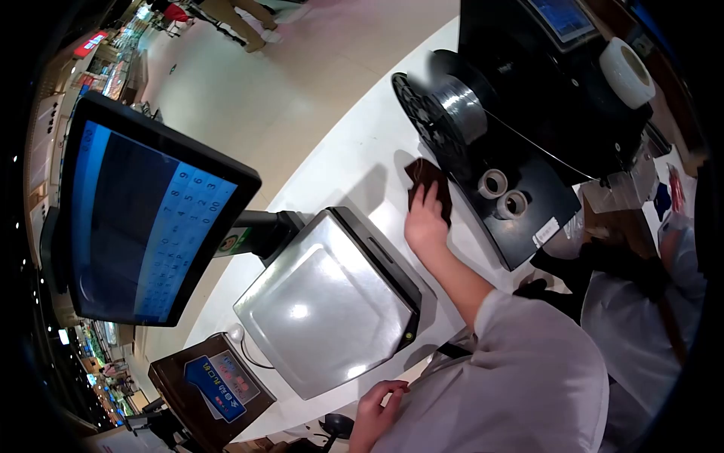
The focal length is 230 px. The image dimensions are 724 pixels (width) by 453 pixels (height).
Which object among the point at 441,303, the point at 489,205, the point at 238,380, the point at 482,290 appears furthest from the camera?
the point at 238,380

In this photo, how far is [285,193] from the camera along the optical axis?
23.98 inches

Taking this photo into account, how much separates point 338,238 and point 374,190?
0.615 feet

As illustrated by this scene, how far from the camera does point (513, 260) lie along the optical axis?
40.2 cm

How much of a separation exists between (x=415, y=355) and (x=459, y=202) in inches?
15.41

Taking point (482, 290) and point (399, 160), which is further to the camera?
point (399, 160)

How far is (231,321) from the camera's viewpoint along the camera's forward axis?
69.0cm

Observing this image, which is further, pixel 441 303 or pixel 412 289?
pixel 441 303

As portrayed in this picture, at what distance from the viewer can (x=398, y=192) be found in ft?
1.754

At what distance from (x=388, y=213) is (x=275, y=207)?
317 mm

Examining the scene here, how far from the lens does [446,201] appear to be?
496mm

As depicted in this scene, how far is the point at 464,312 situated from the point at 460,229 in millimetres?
195

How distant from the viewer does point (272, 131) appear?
1.814m

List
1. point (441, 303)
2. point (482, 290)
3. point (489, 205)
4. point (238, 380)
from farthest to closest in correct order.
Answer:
point (238, 380) > point (441, 303) > point (489, 205) > point (482, 290)

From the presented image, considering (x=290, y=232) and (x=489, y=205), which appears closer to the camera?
(x=489, y=205)

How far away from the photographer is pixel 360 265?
0.394m

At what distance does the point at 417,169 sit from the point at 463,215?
149 millimetres

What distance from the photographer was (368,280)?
39.1cm

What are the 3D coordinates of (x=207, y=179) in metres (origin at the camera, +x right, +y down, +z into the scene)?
(-0.161, -0.043, 0.204)

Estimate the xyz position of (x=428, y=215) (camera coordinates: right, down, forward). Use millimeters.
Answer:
(139, -11, 460)

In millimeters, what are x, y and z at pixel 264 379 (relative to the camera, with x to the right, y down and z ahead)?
(-347, 576, 646)

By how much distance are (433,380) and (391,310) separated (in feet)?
0.597

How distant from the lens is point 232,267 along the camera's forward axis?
0.705 metres
